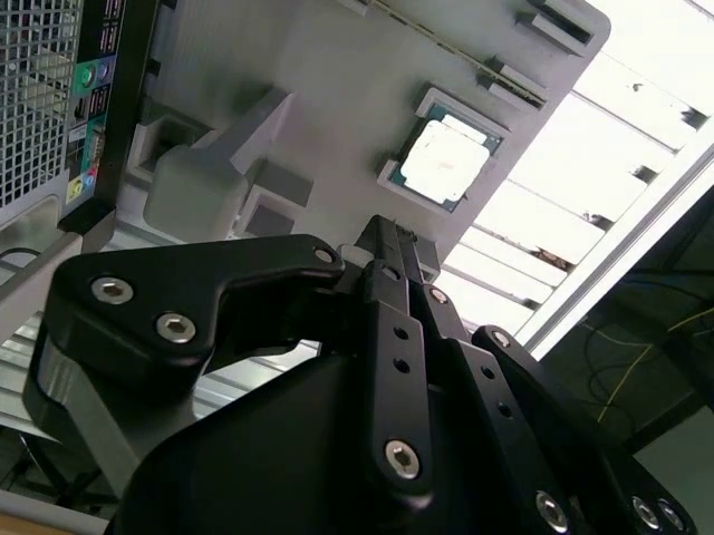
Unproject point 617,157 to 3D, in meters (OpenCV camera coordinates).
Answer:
(0.168, -0.069, 0.281)

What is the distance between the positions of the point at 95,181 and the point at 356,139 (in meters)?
0.171

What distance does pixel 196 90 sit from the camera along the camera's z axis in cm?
26.4

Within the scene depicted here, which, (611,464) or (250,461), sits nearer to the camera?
(250,461)

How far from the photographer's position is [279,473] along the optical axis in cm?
6.2

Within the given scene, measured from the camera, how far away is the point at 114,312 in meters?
0.070

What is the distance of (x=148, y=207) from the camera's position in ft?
0.498

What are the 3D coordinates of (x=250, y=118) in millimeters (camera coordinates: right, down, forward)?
(-49, -67, 204)

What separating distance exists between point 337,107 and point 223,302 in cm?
20.3

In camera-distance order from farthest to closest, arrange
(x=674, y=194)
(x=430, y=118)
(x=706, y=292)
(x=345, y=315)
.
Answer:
1. (x=706, y=292)
2. (x=674, y=194)
3. (x=430, y=118)
4. (x=345, y=315)

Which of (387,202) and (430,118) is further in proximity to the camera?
(387,202)

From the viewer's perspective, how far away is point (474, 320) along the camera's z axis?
35.5 cm

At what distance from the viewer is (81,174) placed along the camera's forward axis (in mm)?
263

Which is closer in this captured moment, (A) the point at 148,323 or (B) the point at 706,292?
(A) the point at 148,323

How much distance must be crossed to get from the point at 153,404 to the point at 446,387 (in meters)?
0.060

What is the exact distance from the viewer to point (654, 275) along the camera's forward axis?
1.202 m

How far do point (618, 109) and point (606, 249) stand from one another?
0.322 ft

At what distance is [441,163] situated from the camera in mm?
266

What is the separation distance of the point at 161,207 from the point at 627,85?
0.266 meters

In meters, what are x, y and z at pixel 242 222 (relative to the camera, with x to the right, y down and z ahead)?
(-0.068, -0.025, 0.265)

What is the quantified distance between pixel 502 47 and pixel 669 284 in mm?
1272

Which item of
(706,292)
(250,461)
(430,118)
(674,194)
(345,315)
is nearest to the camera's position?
(250,461)

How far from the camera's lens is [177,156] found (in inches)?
5.77
